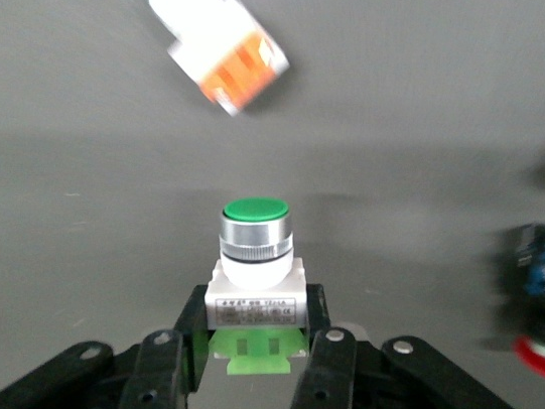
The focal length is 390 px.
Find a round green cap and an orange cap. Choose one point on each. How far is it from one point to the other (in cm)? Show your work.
Round green cap: pixel (256, 210), depth ≈ 14.6 cm
Orange cap: pixel (241, 71), depth ≈ 16.8 cm
Offset across the image ≈ 5.9 cm
Depth offset = 16.8 − 14.6 = 2.2 cm
Straight-line distance = √(offset across the image² + depth offset²) = √(5.9² + 2.2²) = 6.3 cm
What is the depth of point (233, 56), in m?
0.166
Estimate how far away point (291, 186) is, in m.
0.208
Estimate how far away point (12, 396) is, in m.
0.093
